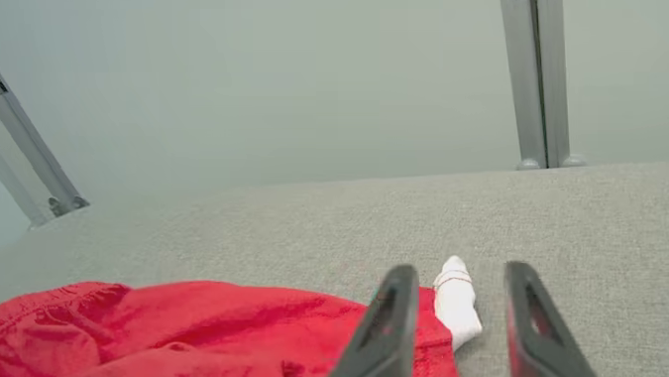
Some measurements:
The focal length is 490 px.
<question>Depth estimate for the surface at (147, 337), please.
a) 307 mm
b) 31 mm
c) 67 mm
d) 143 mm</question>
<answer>a) 307 mm</answer>
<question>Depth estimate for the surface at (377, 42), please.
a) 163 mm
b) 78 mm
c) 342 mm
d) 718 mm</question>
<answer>d) 718 mm</answer>
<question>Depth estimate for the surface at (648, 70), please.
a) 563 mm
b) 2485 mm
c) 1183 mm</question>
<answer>a) 563 mm</answer>
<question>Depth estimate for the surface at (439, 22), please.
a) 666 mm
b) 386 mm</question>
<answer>a) 666 mm</answer>
